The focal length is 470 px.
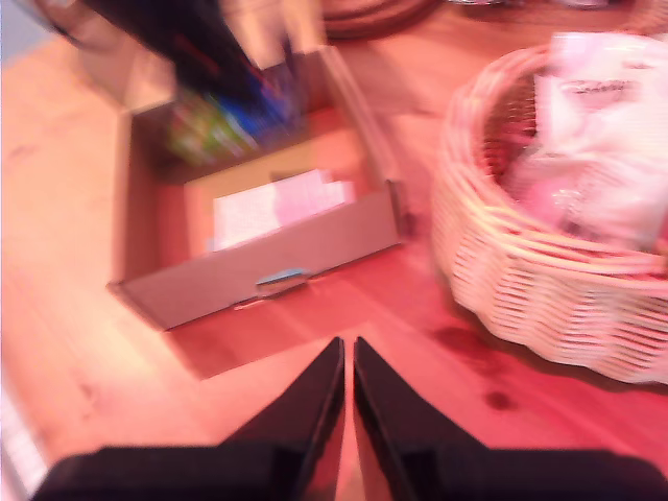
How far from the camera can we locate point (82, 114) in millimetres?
579

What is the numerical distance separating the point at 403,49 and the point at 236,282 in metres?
0.341

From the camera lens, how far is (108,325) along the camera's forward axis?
370 millimetres

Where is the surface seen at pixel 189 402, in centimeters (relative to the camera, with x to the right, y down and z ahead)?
(-10.1, 9.9, 31.6)

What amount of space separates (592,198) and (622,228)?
0.020 metres

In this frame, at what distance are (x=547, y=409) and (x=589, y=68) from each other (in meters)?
0.191

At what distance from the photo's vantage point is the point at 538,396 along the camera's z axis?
0.274 m

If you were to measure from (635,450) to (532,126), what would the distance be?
195 millimetres

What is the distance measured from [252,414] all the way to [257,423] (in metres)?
0.232

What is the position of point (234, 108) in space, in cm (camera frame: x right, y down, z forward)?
(-7.6, -10.3, 33.6)

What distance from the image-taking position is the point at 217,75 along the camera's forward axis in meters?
0.298

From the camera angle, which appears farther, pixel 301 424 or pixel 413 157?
pixel 413 157

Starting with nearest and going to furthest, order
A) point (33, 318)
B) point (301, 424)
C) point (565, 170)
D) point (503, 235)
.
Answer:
point (301, 424)
point (503, 235)
point (565, 170)
point (33, 318)

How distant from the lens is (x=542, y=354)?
10.46 inches

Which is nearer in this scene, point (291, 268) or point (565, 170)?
point (565, 170)

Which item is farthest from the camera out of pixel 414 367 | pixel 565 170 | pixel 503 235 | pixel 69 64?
pixel 69 64

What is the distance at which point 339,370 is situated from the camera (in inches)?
4.28

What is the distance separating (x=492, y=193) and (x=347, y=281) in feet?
0.493

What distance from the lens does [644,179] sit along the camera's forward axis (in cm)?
21.0

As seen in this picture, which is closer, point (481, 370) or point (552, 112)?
point (552, 112)

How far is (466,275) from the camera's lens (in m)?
0.263

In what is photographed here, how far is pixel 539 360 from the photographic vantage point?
286 millimetres

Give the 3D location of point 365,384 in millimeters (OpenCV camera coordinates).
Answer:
(5, 28, 101)
